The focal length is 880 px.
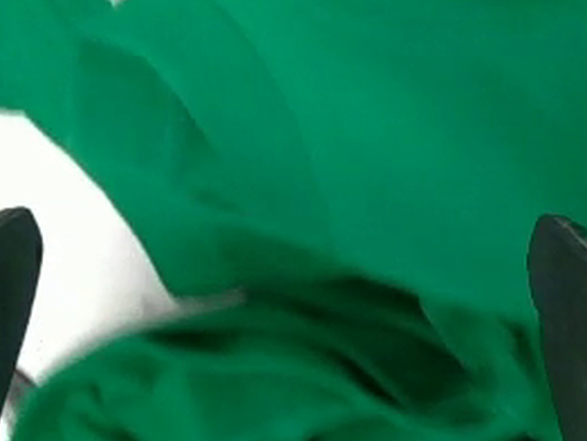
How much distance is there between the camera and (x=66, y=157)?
241 mm

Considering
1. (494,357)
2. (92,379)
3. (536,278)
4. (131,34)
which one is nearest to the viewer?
(536,278)

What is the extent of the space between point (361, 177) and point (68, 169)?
3.70 inches

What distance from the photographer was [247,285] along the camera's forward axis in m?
0.236

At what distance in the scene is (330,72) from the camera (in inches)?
7.22

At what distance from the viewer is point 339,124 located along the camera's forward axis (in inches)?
7.29

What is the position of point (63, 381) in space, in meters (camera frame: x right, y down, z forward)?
(-0.061, 0.043, 0.243)

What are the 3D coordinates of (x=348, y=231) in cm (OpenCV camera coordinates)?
(1.2, 0.2, 19.2)

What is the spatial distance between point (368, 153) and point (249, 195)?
2.7 centimetres

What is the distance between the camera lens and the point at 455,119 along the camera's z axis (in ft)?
0.611

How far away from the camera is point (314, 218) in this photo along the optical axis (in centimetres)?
19.2

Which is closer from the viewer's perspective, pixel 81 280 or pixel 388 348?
pixel 388 348

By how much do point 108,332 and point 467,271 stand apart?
11.5 centimetres

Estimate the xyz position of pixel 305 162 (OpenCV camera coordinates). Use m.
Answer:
(0.003, -0.013, 0.187)

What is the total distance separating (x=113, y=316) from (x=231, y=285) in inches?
1.67

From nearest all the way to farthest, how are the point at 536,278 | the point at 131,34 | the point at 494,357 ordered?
the point at 536,278, the point at 131,34, the point at 494,357

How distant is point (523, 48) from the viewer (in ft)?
0.610

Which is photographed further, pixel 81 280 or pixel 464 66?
pixel 81 280

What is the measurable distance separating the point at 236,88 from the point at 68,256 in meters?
0.095

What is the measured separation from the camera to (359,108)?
0.606 ft

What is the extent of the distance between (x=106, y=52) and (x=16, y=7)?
0.128ft

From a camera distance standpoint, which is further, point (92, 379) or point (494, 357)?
point (92, 379)

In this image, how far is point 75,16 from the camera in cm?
21.0
